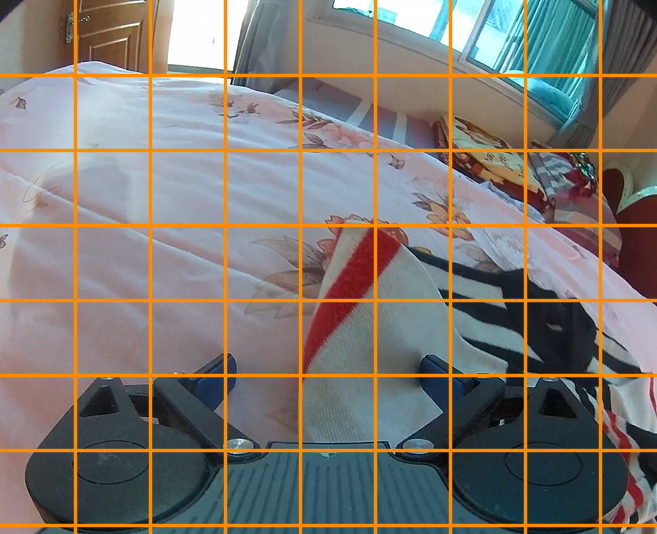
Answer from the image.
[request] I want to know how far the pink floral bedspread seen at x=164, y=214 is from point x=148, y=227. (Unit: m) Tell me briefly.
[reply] It's about 0.017 metres.
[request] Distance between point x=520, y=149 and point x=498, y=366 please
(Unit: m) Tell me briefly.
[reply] roughly 1.813 metres
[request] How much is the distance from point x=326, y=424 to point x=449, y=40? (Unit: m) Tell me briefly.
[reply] 1.961 metres or so.
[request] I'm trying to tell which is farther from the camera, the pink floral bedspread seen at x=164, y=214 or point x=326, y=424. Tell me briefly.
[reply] That's the pink floral bedspread seen at x=164, y=214.
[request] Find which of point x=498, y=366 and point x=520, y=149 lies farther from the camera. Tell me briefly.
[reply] It's point x=520, y=149.
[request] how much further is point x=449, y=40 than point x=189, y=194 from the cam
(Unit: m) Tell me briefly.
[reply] About 1.026 metres further away.
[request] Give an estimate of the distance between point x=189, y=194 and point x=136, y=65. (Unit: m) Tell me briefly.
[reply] It comes to 2.146 metres.
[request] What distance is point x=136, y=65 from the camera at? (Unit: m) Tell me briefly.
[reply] Close to 1.342 metres.
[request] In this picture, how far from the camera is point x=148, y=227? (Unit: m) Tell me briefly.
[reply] 0.183 metres, roughly.
